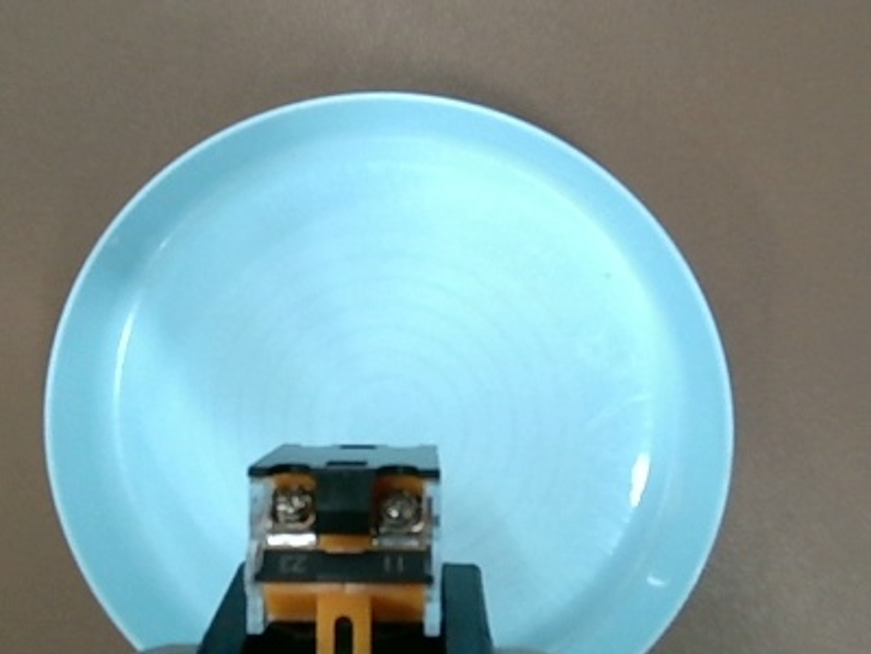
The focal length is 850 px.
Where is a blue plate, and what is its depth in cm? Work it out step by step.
Position in the image: (390, 269)
Opposite edges: (53, 347), (731, 419)
Span in pixels = sqrt((731 - 53)^2 + (419 - 347)^2) = 682 px
Actual span ≈ 18.2 cm
Distance = focal length * actual span / span in pixels = 850 * 18.2 / 682 = 22.7 cm
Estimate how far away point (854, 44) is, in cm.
22.5
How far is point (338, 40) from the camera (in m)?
0.230
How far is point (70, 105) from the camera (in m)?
0.235
